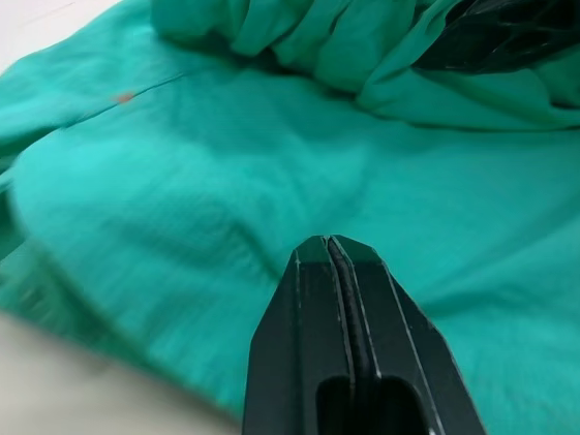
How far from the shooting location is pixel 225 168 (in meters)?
0.103

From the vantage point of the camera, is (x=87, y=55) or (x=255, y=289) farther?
(x=87, y=55)

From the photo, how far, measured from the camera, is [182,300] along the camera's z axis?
0.264 ft

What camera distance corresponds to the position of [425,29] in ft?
0.377

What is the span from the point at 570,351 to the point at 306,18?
0.107m

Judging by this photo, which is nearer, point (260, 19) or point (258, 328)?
point (258, 328)

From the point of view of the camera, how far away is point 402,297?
6.9 cm

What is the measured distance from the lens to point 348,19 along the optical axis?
0.117 metres

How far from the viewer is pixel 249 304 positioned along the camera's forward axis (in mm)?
85

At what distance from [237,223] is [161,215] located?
0.016 metres

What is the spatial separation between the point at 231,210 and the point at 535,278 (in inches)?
2.75

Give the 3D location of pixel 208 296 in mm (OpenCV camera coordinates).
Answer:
(-17, 16, 82)

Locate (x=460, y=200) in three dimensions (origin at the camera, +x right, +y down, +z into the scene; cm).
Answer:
(4.6, -0.4, 11.0)

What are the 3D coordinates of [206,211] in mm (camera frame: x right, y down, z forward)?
(-19, -1, 89)

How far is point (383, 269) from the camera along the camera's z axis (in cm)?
7.3

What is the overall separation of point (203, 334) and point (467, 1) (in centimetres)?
10.9

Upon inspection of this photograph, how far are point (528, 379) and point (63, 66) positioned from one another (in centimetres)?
15.9

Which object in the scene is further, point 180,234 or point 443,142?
point 443,142

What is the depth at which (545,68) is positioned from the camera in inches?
4.75

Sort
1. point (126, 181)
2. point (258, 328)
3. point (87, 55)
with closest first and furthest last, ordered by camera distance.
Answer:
1. point (258, 328)
2. point (126, 181)
3. point (87, 55)

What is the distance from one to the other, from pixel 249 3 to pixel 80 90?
59 mm

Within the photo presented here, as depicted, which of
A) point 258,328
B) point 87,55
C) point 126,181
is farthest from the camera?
point 87,55

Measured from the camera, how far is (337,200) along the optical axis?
10.5 centimetres
